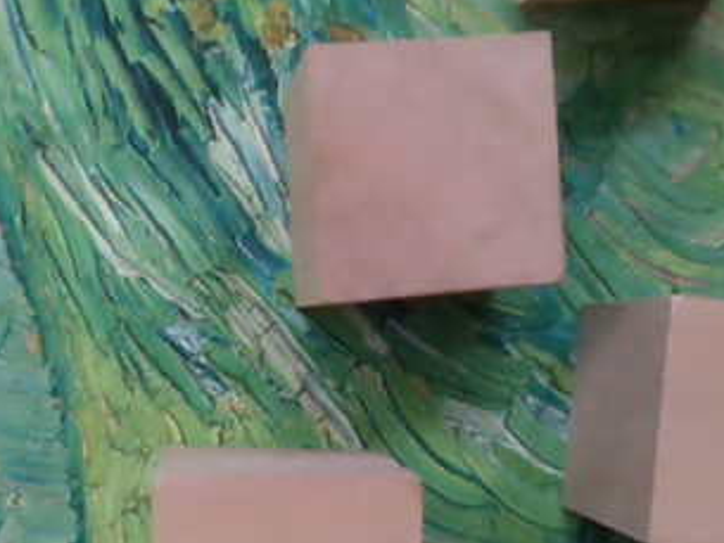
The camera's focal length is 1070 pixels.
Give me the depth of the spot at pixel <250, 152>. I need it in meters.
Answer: Approx. 0.298 meters
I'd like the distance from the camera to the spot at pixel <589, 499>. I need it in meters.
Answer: Approx. 0.289 meters
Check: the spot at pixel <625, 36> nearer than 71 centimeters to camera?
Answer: Yes
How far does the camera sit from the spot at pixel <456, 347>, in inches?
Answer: Approx. 12.0 inches
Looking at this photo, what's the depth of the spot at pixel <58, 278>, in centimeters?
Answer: Approx. 28.7 centimeters
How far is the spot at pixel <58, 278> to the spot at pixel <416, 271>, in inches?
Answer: Approx. 4.1 inches
